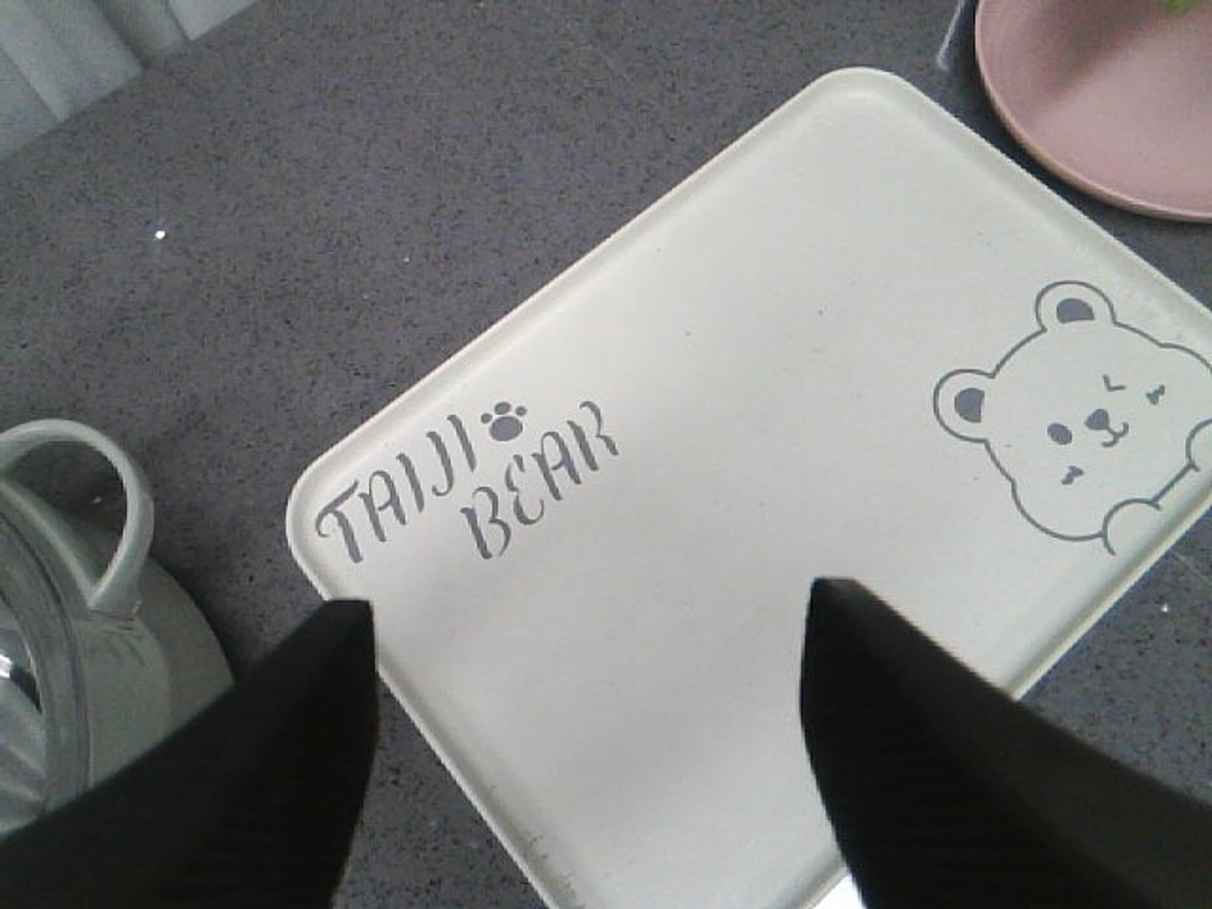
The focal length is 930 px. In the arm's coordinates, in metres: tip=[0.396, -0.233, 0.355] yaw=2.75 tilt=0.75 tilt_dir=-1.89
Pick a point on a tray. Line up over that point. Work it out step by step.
Tray: pixel (860, 358)
Going straight down, the gripper lands at: (614, 737)
Error right in the picture ≈ 0.115 m
Error up in the picture ≈ 0.165 m
Picture right, in the arm's axes = (cos(yaw), sin(yaw)) = (cos(2.75), sin(2.75)) = (-0.924, 0.382)
Picture up, in the arm's axes = (-sin(yaw), cos(yaw)) = (-0.382, -0.924)
Move = error right × picture right + error up × picture up = 0.115 × (-0.924, 0.382) + 0.165 × (-0.382, -0.924) = (-0.169, -0.109) m
Target = tip + move = (0.396, -0.233) + (-0.169, -0.109) = (0.227, -0.342) m
Distance to move = √((-0.169)² + (-0.109)²) = 0.201 m
Lined up before the move (within 0.02 m)? 0.201 ≥ 0.02, so no
